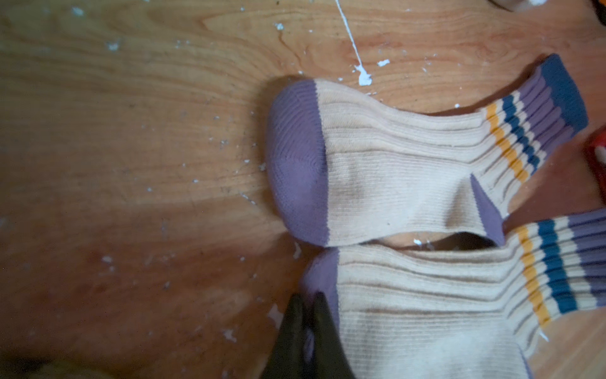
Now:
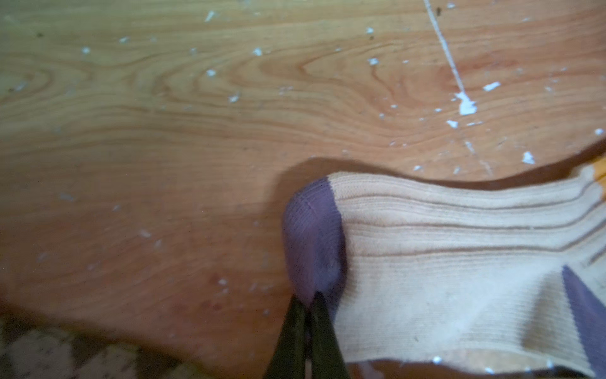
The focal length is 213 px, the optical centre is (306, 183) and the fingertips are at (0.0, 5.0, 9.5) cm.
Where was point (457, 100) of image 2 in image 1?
[356, 72]
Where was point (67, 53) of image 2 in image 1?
out of view
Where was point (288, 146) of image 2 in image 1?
[187, 105]
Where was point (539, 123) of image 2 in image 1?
[418, 97]
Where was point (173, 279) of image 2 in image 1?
[30, 265]
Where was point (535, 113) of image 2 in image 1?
[415, 88]
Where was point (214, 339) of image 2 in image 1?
[98, 325]
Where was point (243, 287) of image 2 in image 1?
[136, 261]
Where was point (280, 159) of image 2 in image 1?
[178, 119]
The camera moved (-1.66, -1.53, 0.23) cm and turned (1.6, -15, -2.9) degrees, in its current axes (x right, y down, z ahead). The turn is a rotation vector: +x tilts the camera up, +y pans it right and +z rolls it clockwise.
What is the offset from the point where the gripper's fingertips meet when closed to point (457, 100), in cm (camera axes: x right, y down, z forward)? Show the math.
Same point in image 1: (356, 72)
Lens distortion: small
Corrected for the turn = (356, 72) rotated by (-1.6, 15, 2.9) degrees = (425, 72)
Disparity in x = 425 - 457 = -32 px
Pixels from centre = 425 - 306 = 119 px
Depth = (focal length * move right - pixels from centre * move ahead) / disparity = (213 * (-1.66) - 119 * 0.23) / (-32) = (-353.58 - 27.37) / (-32) = -380.95 / (-32) = 11.9 cm
Right of the camera: about 8.4 cm
Down from the camera: about -4.3 cm
Offset = (right, down, depth) - fingertips = (8.4, -4.3, 11.9) - (0.0, 5.0, 9.5) = (8.4, -9.3, 2.4) cm
Would closing now pinch that exact spot? no
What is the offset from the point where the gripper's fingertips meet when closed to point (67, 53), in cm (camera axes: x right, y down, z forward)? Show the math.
Same point in image 1: out of view, so can't triangulate
Estimated depth: about 10.6 cm
Right of the camera: about -12.0 cm
Down from the camera: about -6.1 cm
Offset = (right, down, depth) - fingertips = (-12.0, -6.1, 10.6) - (0.0, 5.0, 9.5) = (-12.0, -11.1, 1.1) cm
Would closing now pinch that exact spot? no
